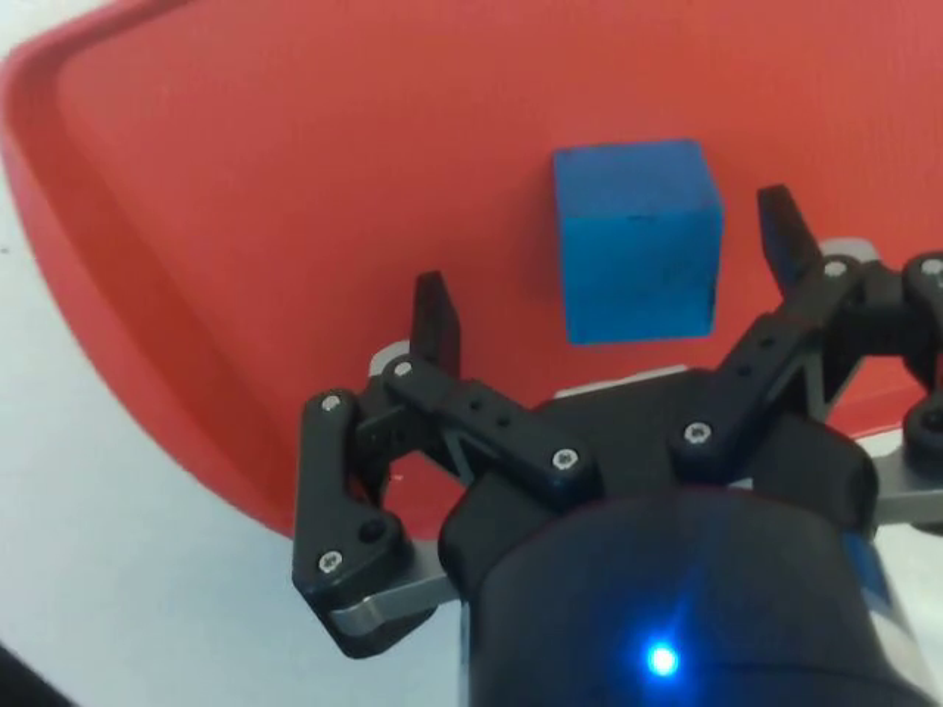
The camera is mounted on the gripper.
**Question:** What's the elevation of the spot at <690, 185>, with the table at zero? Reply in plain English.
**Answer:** It's 4.7 cm up.

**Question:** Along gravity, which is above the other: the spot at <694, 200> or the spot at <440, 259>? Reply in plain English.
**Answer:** It's the spot at <694, 200>.

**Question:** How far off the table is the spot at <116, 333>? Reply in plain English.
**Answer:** It's 3.0 cm up.

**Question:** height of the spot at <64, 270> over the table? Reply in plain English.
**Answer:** It's 2.8 cm up.

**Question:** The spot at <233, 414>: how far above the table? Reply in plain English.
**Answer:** Its height is 1.9 cm.

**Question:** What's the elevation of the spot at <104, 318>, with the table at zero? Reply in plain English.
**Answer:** Its height is 3.0 cm.

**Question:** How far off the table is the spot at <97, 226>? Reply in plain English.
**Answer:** Its height is 1.6 cm.

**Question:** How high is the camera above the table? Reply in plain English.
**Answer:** It's 29.1 cm up.

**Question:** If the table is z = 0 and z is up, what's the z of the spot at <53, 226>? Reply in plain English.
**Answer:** Its height is 2.6 cm.

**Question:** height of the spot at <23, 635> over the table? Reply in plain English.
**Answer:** Its height is 0.0 cm.

